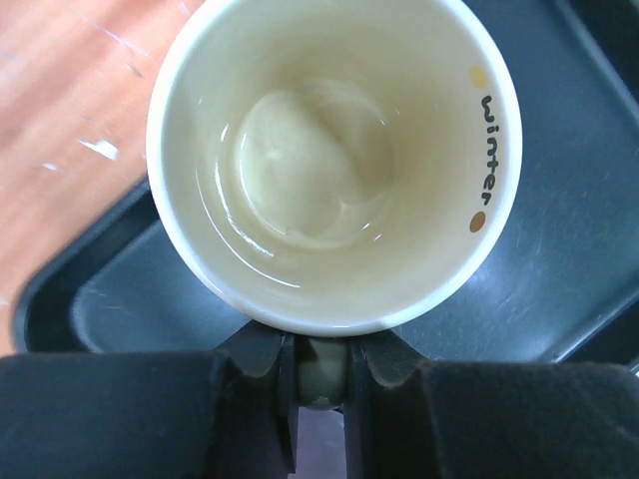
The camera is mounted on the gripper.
Please report the distance between the lens and pixel (543, 281). (Unit: m) Roughly is fine.
0.22 m.

Farther one, pixel (365, 36) or pixel (420, 325)?
Pixel (420, 325).

What is the depth value of pixel (321, 426)? (Unit: m) Roughly is fine.
0.19 m.

Out of pixel (317, 40) and pixel (577, 173), which is closer in?
Pixel (317, 40).

Taking depth into account, what's the distance between pixel (577, 173) and pixel (365, 36)? (Unit: m) Roughly is fine.
0.17 m.

Pixel (473, 64) — depth? (Unit: m) Roughly is fine.
0.09 m.

Please give distance of pixel (420, 325) from pixel (321, 426). (Unit: m) Roughly is fine.
0.08 m.

